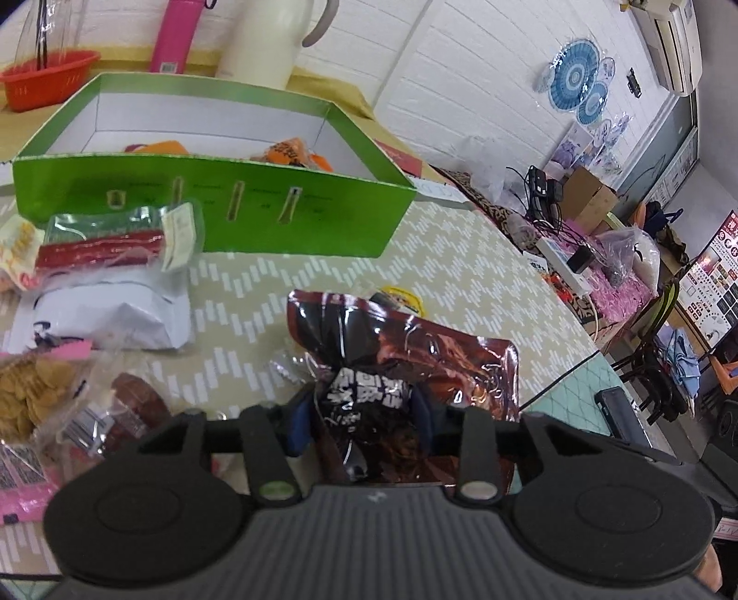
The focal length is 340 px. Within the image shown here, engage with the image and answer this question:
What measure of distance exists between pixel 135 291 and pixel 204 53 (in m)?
0.566

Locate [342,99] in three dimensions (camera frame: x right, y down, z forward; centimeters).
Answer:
(-7.9, -42.9, 61.6)

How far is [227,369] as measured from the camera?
0.160 metres

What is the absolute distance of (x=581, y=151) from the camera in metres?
1.233

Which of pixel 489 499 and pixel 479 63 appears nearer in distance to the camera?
pixel 489 499

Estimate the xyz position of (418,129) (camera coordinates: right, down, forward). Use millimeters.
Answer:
(99, -467, 814)

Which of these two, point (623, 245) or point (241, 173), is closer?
point (241, 173)

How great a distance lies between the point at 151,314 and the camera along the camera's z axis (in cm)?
13.2

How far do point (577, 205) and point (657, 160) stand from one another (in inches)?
58.10

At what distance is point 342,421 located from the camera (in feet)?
0.421

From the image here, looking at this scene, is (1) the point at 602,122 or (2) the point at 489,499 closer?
(2) the point at 489,499

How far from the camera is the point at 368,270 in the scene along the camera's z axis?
268 millimetres

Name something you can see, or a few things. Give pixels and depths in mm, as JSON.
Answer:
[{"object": "dark red foil snack bag", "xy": [415, 369], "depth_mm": 157}, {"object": "open green cardboard box", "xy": [231, 213], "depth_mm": 190}]

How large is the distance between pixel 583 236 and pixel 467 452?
1403 mm

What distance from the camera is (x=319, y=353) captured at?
5.60 inches

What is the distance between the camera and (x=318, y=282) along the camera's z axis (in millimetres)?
234

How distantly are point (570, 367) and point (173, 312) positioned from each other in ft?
1.139

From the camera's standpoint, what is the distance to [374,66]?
2.034ft
